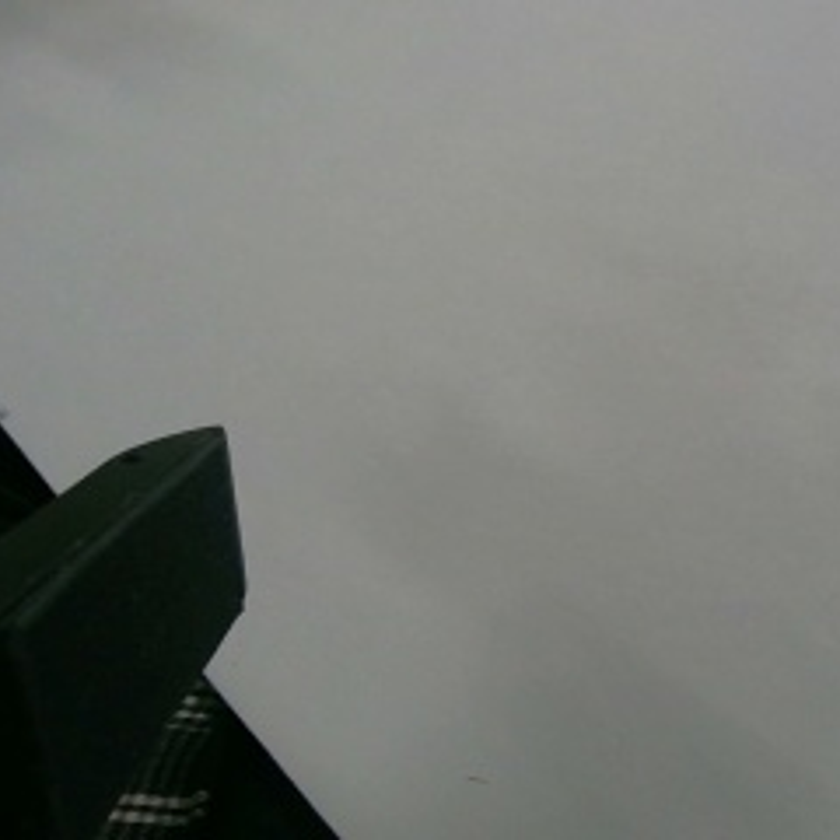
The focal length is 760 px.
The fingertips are 0.075 m off the table.
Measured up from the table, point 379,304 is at 0.000 m.
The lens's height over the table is 0.178 m.
